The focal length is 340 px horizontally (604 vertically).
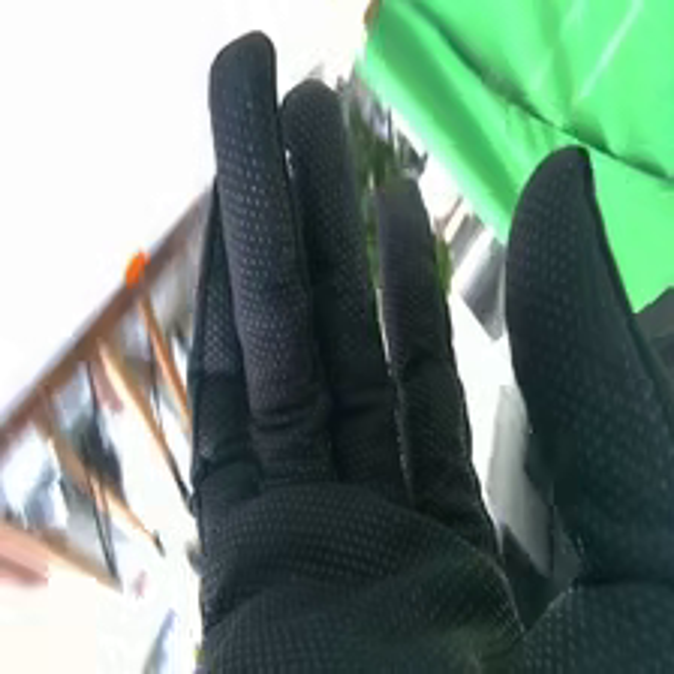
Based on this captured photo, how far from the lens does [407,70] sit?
135.2 cm

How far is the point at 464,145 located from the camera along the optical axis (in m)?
1.345
